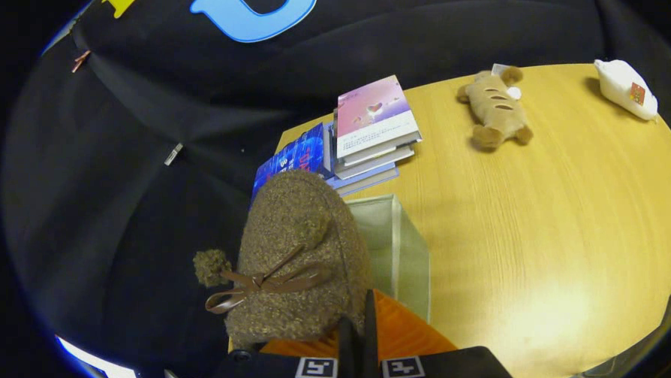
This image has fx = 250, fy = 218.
From the camera's point of view, which is nearer: the brown fuzzy shoe at (x=294, y=254) or the wooden table at (x=549, y=231)? Tell me briefly.
the brown fuzzy shoe

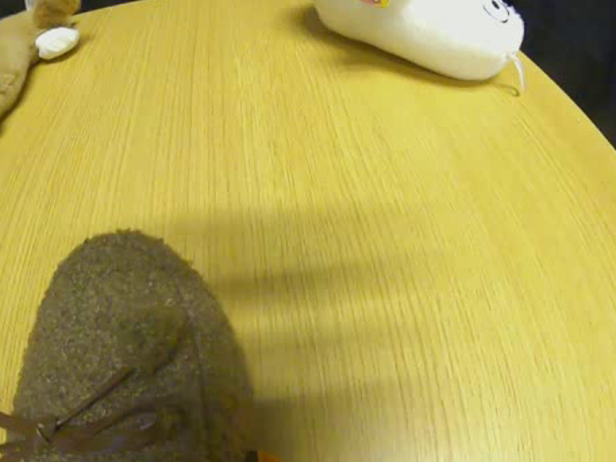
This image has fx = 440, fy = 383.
From the camera's point of view, which is nearer: the wooden table at (x=437, y=295) or the white plush toy at (x=416, y=4)? Tell me briefly.
the wooden table

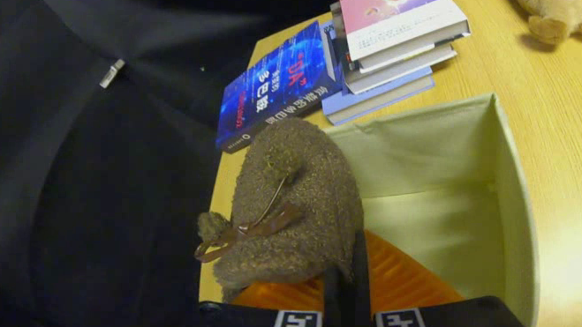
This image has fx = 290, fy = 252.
From the camera's point of view, which is nearer: the brown fuzzy shoe at (x=292, y=204) or the plush toy at (x=545, y=1)? Tell me briefly.
the brown fuzzy shoe

